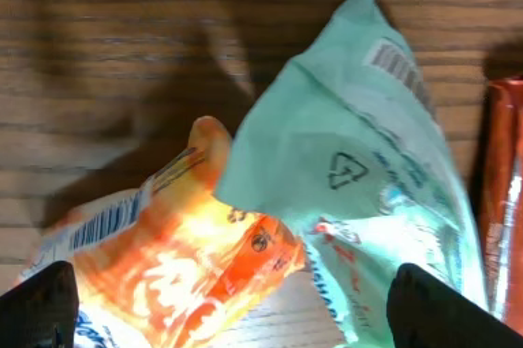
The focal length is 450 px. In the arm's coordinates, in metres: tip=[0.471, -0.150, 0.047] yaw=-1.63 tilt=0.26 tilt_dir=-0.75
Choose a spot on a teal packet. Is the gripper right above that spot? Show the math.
Teal packet: at (340, 165)
Spot straight below the gripper: (215, 252)
Gap right in the picture: about 0.023 m
Gap up in the picture: about 0.027 m
Picture right, in the arm's axes = (cos(yaw), sin(yaw)) = (cos(-1.63), sin(-1.63)) = (-0.059, -0.998)
Picture up, in the arm's axes = (-sin(yaw), cos(yaw)) = (0.998, -0.059)
Move = gap right * picture right + gap up * picture up = 0.023 * (-0.059, -0.998) + 0.027 * (0.998, -0.059) = (0.026, -0.025) m
Goal = tip + move = (0.471, -0.150) + (0.026, -0.025) = (0.497, -0.175) m
Length of the move = sqrt(0.026^2 + (-0.025)^2) = 0.036 m
Lined up (within 0.02 m)? 0.036 >= 0.02, so no
